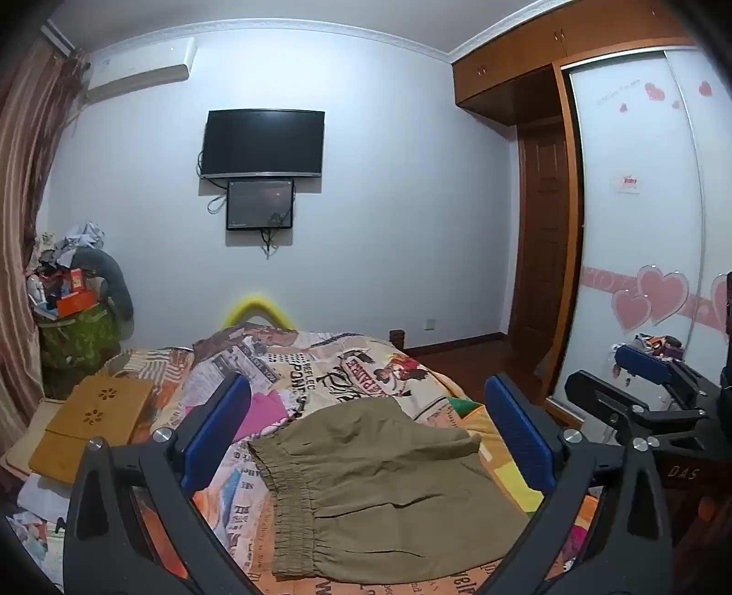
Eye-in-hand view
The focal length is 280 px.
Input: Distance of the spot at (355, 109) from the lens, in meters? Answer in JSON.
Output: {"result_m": 1.573}
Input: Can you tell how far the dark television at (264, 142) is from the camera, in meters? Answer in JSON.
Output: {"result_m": 1.387}
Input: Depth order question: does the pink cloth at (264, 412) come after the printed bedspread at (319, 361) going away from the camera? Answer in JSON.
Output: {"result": false}
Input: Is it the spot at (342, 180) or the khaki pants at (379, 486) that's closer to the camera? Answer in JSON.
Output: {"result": "khaki pants at (379, 486)"}
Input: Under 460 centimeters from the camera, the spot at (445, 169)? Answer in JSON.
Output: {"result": true}
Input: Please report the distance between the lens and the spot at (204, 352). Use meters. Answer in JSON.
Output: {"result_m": 0.837}
